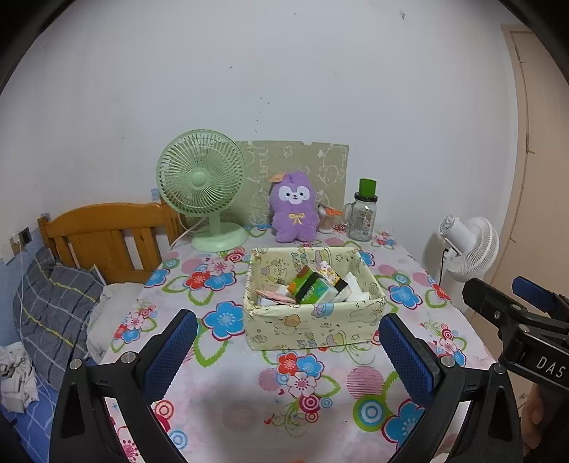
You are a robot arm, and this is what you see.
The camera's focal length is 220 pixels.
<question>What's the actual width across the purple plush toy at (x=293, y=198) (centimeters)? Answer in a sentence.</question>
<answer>The purple plush toy at (x=293, y=198) has a width of 12.5 cm.</answer>
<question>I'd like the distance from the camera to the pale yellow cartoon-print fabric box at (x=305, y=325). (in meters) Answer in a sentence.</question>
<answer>The pale yellow cartoon-print fabric box at (x=305, y=325) is at a depth of 0.279 m.</answer>
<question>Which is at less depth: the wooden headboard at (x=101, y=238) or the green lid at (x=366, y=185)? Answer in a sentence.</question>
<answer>The wooden headboard at (x=101, y=238) and the green lid at (x=366, y=185) differ in depth, and the closer of them is the green lid.</answer>
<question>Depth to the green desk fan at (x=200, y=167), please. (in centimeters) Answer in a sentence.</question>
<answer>The camera is separated from the green desk fan at (x=200, y=167) by 43.2 cm.</answer>
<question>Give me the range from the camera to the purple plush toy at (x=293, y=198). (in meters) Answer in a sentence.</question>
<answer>Seen from the camera, the purple plush toy at (x=293, y=198) lies at a depth of 0.620 m.</answer>
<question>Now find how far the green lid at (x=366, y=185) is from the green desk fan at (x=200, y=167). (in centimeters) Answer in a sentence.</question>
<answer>The segment joining the green desk fan at (x=200, y=167) and the green lid at (x=366, y=185) has a length of 44.5 cm.</answer>
